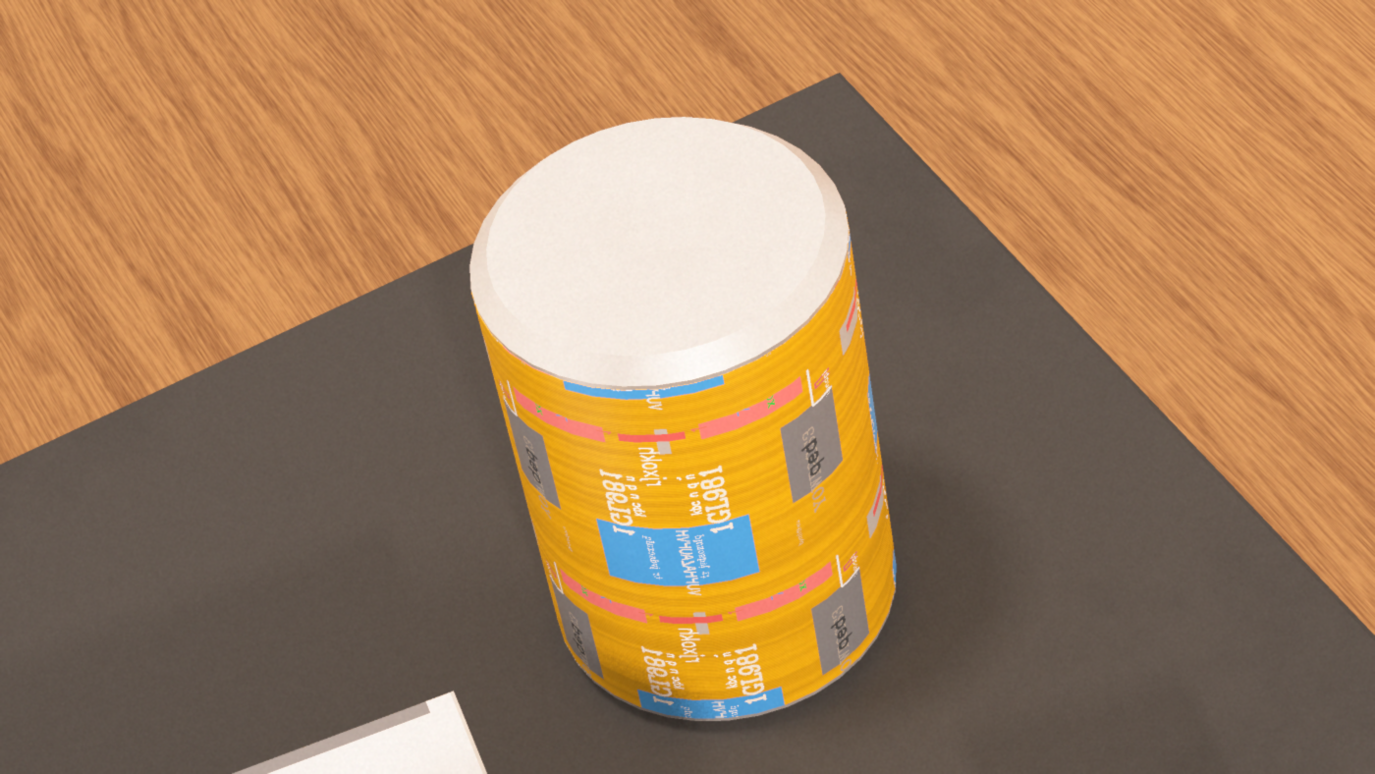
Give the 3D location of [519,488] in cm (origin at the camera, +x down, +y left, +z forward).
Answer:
(2.3, 3.8, 72.1)

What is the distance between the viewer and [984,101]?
2.185m

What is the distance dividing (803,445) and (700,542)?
0.094 feet

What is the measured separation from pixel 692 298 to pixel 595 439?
33 millimetres

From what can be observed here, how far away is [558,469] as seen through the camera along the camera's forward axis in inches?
24.35

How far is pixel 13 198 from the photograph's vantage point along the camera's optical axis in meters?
2.256

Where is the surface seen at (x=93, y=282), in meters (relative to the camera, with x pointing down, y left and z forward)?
(-0.072, 0.408, 2.183)

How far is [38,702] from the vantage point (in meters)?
0.697

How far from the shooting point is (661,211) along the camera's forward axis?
0.615 metres

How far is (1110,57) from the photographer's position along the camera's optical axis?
7.213ft

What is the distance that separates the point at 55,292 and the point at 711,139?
1615 millimetres

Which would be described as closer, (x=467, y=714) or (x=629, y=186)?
(x=629, y=186)

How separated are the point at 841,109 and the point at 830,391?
0.195 m

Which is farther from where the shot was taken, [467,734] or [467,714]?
[467,714]

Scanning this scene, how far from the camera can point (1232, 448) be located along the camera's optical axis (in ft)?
6.356

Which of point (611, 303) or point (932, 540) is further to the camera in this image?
point (932, 540)

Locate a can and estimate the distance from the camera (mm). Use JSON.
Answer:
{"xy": [690, 413], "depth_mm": 595}

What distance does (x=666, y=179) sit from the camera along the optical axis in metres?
0.622
